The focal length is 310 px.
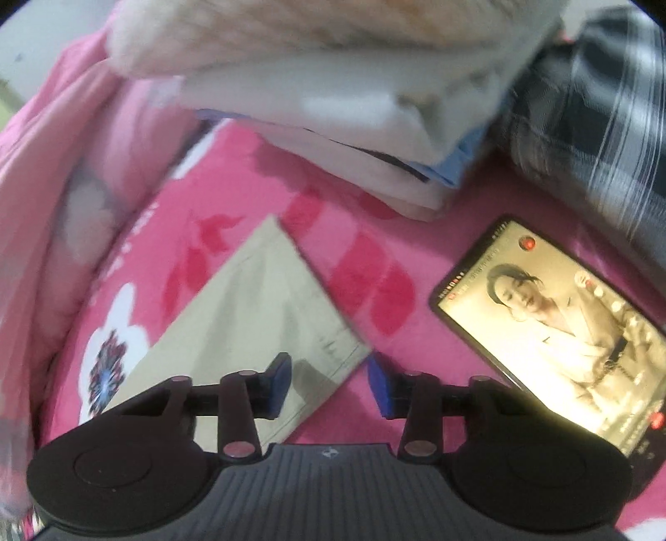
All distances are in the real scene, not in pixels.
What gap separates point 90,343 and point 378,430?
0.456 meters

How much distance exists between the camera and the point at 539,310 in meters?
0.124

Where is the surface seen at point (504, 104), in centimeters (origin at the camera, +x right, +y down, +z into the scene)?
(7.7, -8.0, 10.5)

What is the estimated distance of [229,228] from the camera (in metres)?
0.292

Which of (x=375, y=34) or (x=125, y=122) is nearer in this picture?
(x=375, y=34)

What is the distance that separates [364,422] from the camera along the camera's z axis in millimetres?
146

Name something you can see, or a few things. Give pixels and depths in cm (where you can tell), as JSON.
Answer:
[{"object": "lit phone", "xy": [549, 325], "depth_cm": 11.9}, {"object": "pink flowered bedsheet", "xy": [233, 166], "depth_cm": 34.9}, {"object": "dark striped garment", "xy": [595, 104]}, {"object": "beige trousers", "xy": [258, 308], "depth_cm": 20.7}]

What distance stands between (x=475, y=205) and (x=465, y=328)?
0.242 ft

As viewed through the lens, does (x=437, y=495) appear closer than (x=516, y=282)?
Yes

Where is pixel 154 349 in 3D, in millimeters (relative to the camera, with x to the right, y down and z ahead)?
(-173, 64, 264)

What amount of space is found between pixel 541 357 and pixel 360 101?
0.130 metres

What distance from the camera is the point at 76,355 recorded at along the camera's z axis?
387mm

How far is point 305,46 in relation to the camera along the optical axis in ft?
0.307

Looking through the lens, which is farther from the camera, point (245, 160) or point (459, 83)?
point (245, 160)

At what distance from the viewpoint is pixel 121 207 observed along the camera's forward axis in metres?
0.421

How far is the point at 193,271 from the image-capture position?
0.290 metres

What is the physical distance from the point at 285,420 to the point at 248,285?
102 mm

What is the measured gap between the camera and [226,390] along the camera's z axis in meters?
0.083
